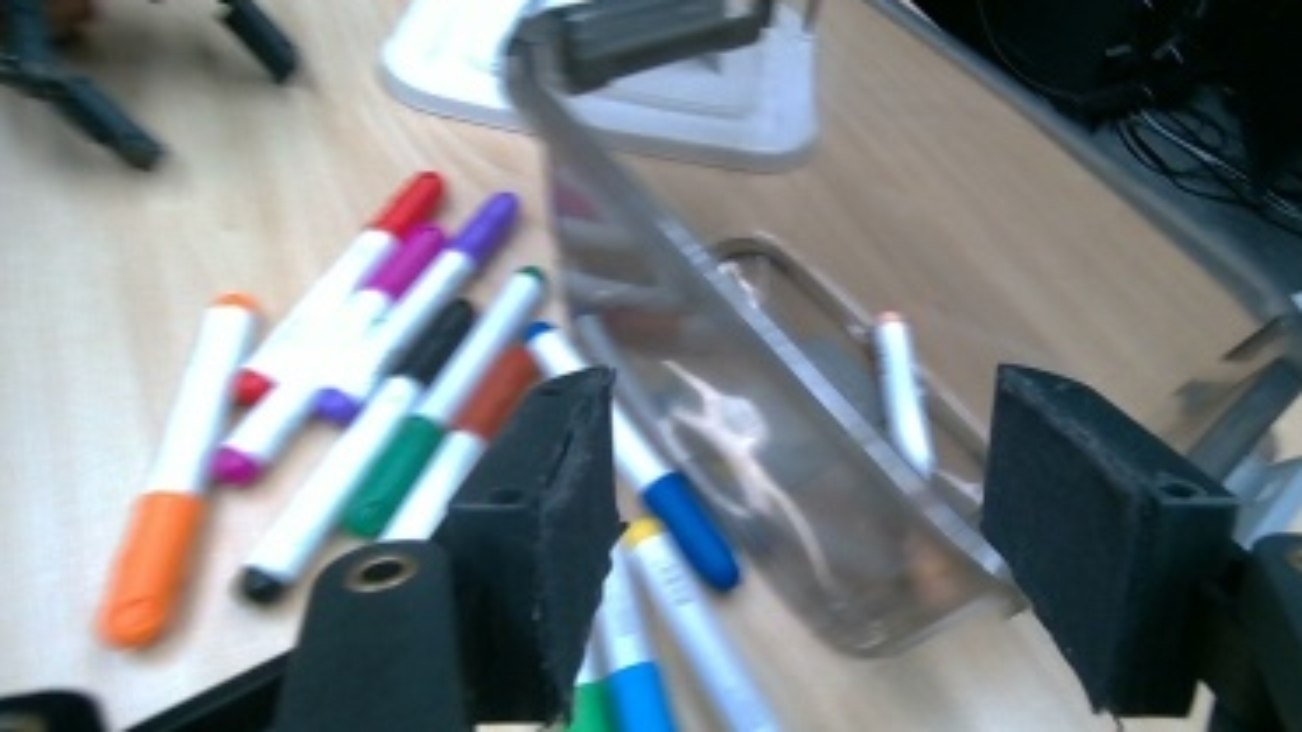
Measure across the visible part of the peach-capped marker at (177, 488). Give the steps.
Actual size ≈ 13.4 cm
Edges: (122, 647), (246, 294)
Apparent size = √((246 - 122)² + (647 - 294)²) = 374 px
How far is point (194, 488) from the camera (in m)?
0.25
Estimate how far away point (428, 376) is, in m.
0.29
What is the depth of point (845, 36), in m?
0.32
